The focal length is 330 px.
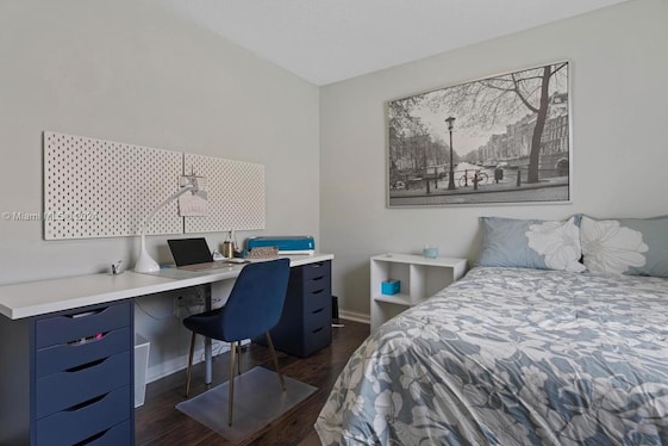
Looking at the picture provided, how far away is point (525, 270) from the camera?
2.29 meters

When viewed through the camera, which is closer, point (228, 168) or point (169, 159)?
point (169, 159)

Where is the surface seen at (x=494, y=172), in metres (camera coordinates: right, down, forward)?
(1.31, -0.42, 2.72)

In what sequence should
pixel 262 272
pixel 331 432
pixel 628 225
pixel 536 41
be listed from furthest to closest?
1. pixel 536 41
2. pixel 628 225
3. pixel 262 272
4. pixel 331 432

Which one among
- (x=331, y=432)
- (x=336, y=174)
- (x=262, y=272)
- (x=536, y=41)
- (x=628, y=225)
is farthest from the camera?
(x=336, y=174)

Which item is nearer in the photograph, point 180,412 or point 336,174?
point 180,412

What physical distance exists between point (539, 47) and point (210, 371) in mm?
3350

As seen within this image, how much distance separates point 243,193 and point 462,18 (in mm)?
2179

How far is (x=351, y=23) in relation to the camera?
8.07 feet

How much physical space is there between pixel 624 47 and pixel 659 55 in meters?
0.20

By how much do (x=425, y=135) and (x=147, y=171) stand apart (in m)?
2.32

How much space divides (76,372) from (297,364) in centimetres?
141

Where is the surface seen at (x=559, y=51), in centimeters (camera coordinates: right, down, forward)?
(168, -128, 248)

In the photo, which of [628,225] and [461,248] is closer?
[628,225]

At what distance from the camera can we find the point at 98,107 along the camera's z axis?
6.25 feet

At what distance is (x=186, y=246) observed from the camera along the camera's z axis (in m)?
2.21

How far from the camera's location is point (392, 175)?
3.24 metres

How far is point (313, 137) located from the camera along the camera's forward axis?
3665 mm

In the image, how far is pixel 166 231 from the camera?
2.25 meters

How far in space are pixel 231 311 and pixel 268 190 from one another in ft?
5.25

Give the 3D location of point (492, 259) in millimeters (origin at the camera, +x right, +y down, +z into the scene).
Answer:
(1162, 266, 2458)

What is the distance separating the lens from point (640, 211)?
2.25 meters

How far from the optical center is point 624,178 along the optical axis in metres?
2.30
